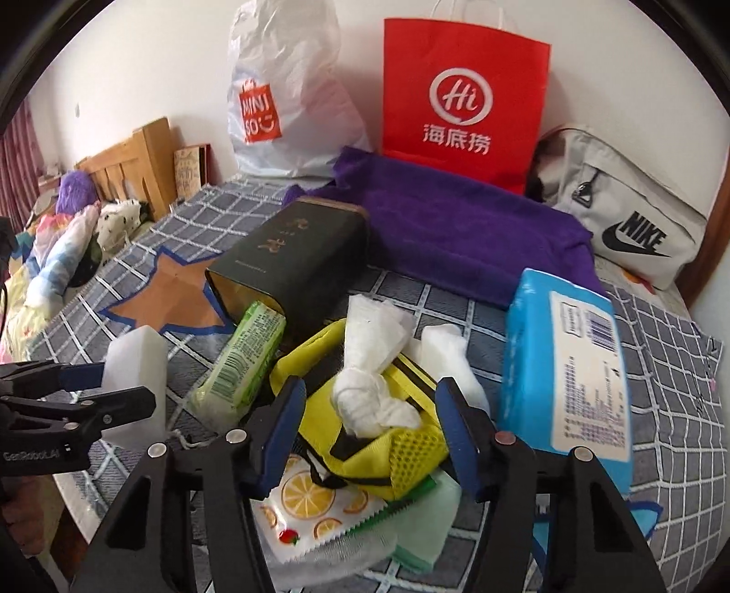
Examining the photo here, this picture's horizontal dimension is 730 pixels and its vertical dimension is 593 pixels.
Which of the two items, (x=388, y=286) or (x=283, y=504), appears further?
(x=388, y=286)

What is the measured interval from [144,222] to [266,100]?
2.974 ft

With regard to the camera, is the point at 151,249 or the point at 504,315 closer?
the point at 504,315

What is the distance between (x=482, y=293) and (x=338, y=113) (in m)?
0.324

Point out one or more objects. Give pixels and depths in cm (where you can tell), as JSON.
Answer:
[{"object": "blue tissue pack", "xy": [575, 365], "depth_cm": 13.2}, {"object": "purple towel", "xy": [447, 223], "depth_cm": 32.1}, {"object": "fruit-print wipe packet", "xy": [315, 501], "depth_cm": 11.8}, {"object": "yellow mesh pouch", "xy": [374, 438]}]

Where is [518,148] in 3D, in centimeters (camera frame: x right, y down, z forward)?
(20.3, -22.3, 29.9)

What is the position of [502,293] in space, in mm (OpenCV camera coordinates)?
(112, -14, 221)

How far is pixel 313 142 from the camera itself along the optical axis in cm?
34.9

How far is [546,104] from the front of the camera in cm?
30.5

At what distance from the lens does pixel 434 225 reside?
1.040ft

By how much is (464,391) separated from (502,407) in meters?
0.046

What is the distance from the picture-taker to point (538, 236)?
0.310 metres

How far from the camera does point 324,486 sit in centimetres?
12.2

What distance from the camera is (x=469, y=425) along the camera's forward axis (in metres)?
0.079

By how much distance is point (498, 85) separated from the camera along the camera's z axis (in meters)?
0.246

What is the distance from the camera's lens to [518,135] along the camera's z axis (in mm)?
286

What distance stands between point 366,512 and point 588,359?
15.5 cm

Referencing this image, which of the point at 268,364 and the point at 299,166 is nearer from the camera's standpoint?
the point at 268,364
